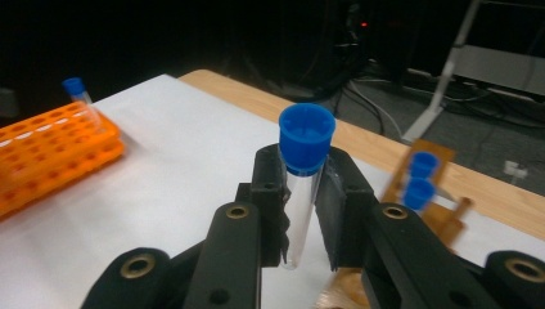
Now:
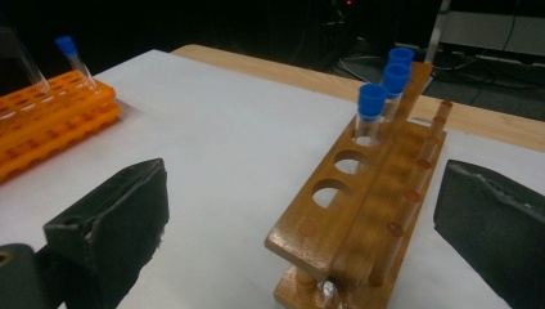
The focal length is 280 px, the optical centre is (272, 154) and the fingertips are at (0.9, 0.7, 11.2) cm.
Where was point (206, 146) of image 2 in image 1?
[208, 199]
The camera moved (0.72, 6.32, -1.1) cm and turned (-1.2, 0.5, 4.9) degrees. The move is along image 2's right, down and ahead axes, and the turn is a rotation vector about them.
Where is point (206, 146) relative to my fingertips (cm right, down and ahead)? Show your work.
Same point in image 1: (208, 199)
Lens distortion: small
Corrected for the turn = (208, 199) rotated by (1.2, -0.5, -4.9) degrees = (209, 198)
Parallax in y = 198 − 146 = 52 px
Pixels from centre = 198 − 154 = 44 px
Depth = (focal length × move down − pixels from centre × move ahead) ÷ parallax = (280 × 6.32 − 44 × (-1.1)) ÷ 52 = (1769.6 − (-48.4)) ÷ 52 = 1818 ÷ 52 = 35.0 cm
Right of the camera = (x − centre x) × depth ÷ focal length = (206 − 272) × 35.0 ÷ 280 = -8.2 cm
Down from the camera = (y − centre y) × depth ÷ focal length = (146 − 154) × 35.0 ÷ 280 = -1.0 cm
Offset = (right, down, depth) − fingertips = (-8.2, -1.0, 35.0) − (0.9, 0.7, 11.2) = (-9.1, -1.7, 23.8) cm
Between the fingers? no
